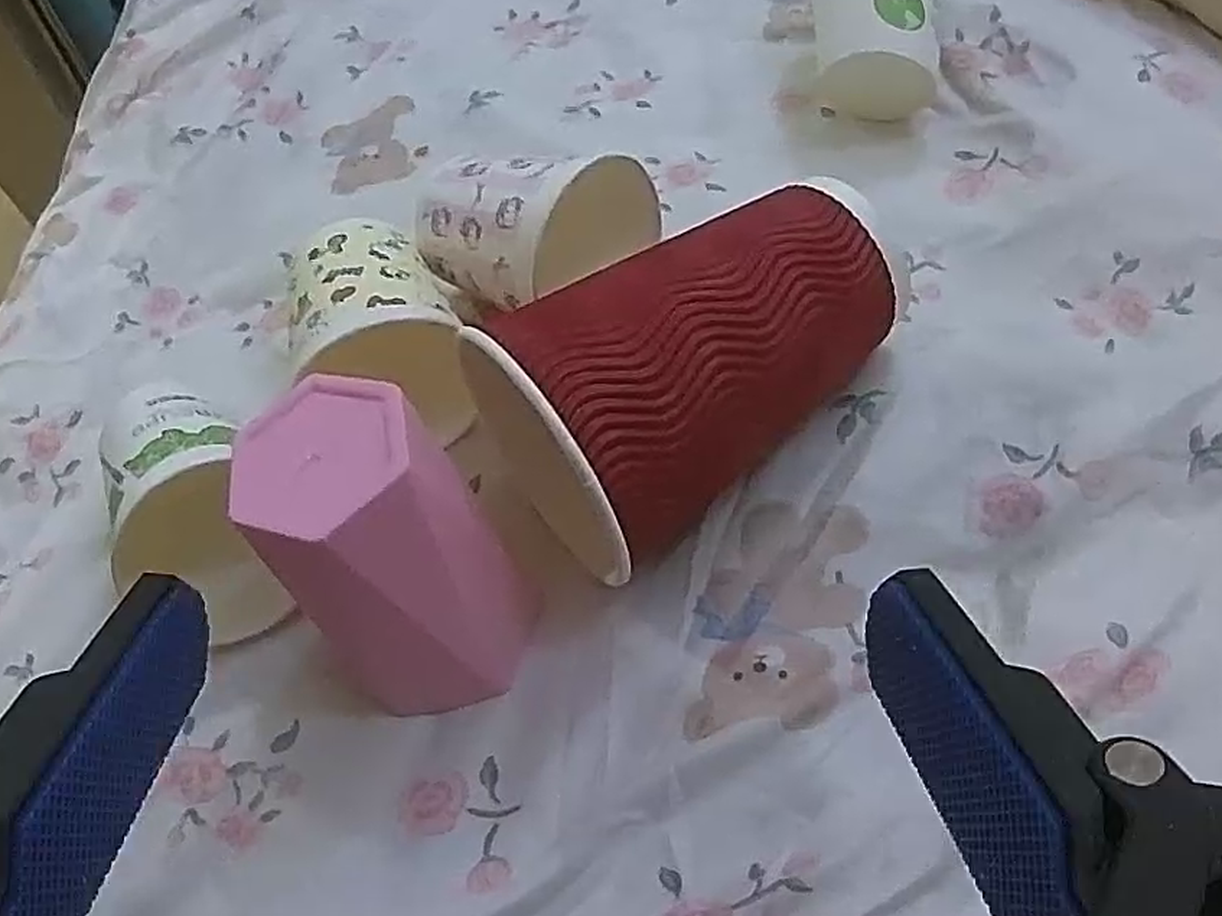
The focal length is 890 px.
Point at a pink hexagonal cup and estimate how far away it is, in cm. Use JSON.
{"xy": [383, 544], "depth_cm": 20.2}
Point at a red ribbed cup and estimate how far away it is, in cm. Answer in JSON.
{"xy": [701, 372], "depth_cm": 23.3}
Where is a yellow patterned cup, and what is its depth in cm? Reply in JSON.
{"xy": [372, 303], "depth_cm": 28.1}
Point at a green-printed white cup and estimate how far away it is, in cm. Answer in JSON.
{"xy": [168, 486], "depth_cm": 24.3}
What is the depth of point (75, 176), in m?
0.478
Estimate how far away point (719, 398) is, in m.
0.234
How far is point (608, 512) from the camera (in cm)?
21.9
